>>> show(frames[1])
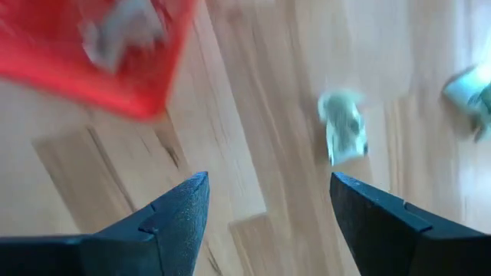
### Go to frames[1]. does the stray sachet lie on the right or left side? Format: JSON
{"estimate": "right"}

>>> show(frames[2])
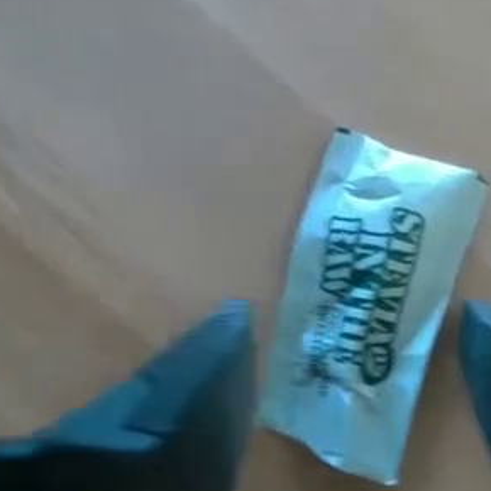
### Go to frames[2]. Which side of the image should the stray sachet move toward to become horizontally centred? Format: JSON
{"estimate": "left"}

